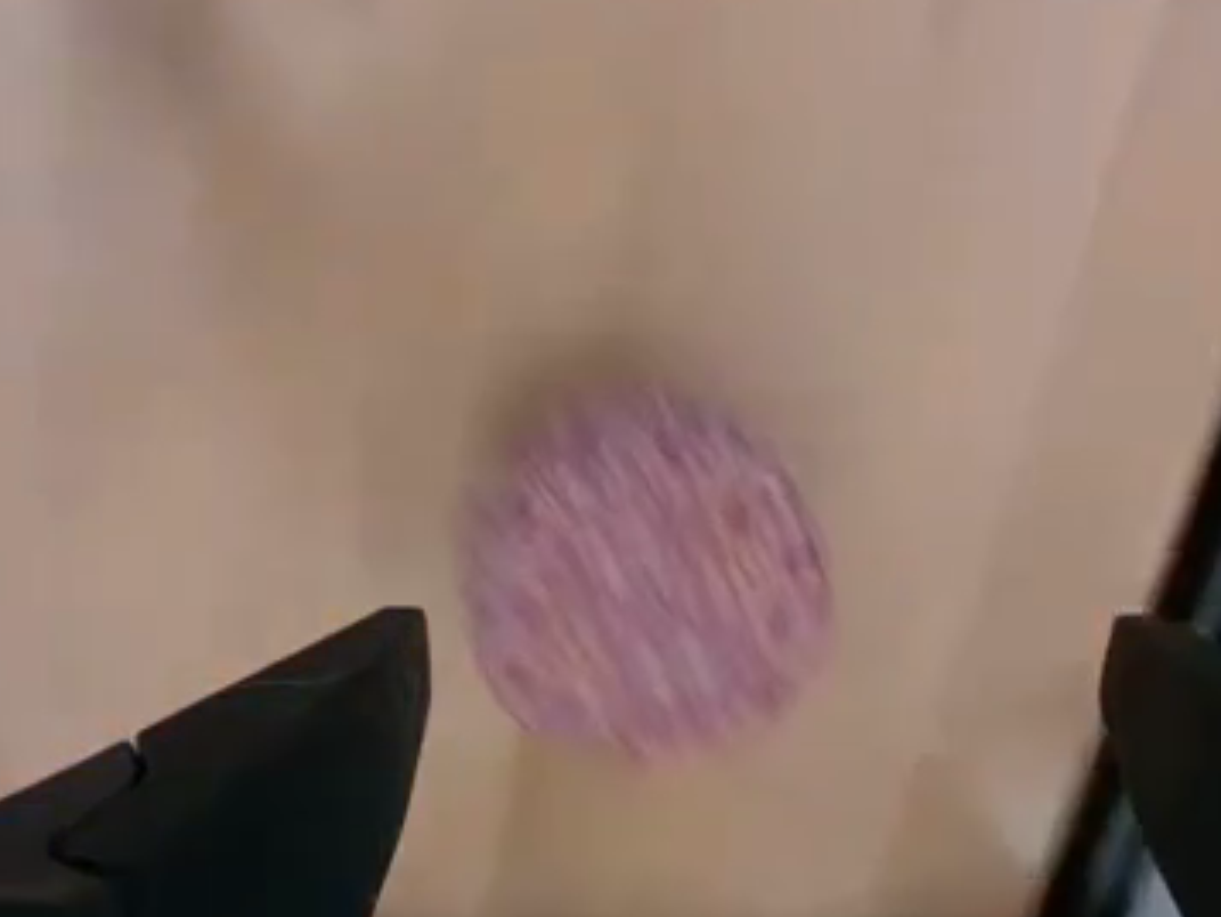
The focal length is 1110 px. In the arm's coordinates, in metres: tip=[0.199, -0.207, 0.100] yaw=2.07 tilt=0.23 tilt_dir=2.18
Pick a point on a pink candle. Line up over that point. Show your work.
Pink candle: at (644, 573)
Going straight down, the gripper lands at: (617, 438)
Gap right in the image ≈ 0.003 m
Gap up in the image ≈ -0.022 m
Image right, in the arm's axes = (cos(yaw), sin(yaw)) = (cos(2.07), sin(2.07)) = (-0.479, 0.878)
Image up, in the arm's axes = (-sin(yaw), cos(yaw)) = (-0.878, -0.479)
Move = gap right · image right + gap up · image up = 0.003 · (-0.479, 0.878) + (-0.022) · (-0.878, -0.479) = (0.018, 0.013) m
Goal = tip + move = (0.199, -0.207) + (0.018, 0.013) = (0.217, -0.194) m
Distance to move = √(0.018² + 0.013²) = 0.022 m
Lined up to begin with (within 0.02 m)? 0.022 ≥ 0.02, so no
